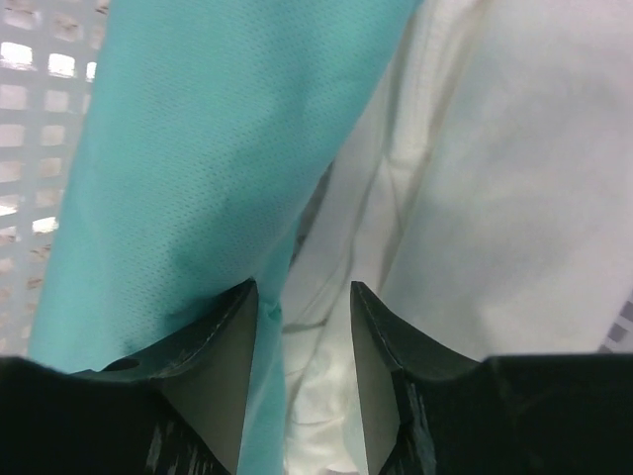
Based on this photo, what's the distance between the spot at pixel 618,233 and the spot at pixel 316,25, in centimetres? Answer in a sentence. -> The spot at pixel 618,233 and the spot at pixel 316,25 are 11.5 centimeters apart.
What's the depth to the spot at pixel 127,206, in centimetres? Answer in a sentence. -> Seen from the camera, the spot at pixel 127,206 lies at a depth of 10.7 centimeters.
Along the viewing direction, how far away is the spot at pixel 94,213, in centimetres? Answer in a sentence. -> Relative to the camera, the spot at pixel 94,213 sits at a depth of 11.2 centimeters.
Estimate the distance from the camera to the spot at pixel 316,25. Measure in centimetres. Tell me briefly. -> The spot at pixel 316,25 sits 9.7 centimeters from the camera.
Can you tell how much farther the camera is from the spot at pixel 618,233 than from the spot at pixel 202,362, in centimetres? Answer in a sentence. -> The depth of the spot at pixel 618,233 minus the depth of the spot at pixel 202,362 comes out to 5.1 centimeters.
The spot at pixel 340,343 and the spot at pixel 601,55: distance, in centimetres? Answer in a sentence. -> The distance from the spot at pixel 340,343 to the spot at pixel 601,55 is 15.9 centimeters.
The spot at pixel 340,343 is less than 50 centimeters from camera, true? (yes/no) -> Yes
